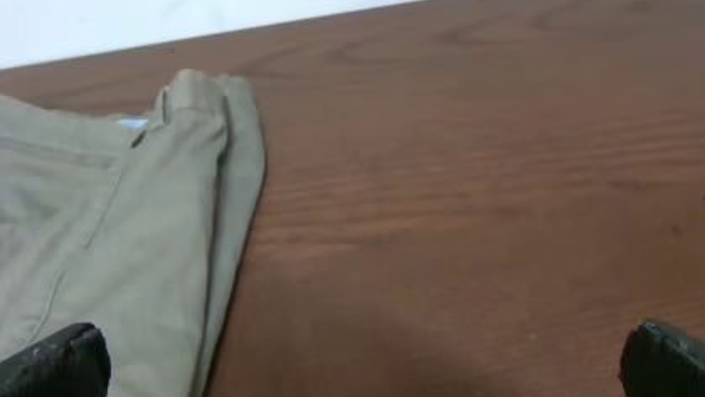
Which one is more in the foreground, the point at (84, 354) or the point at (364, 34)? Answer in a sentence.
Between the point at (84, 354) and the point at (364, 34), the one more in the foreground is the point at (84, 354).

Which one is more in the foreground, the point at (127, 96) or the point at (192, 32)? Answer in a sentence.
Between the point at (127, 96) and the point at (192, 32), the one more in the foreground is the point at (127, 96).

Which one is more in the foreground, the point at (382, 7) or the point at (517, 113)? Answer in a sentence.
Between the point at (382, 7) and the point at (517, 113), the one more in the foreground is the point at (517, 113).

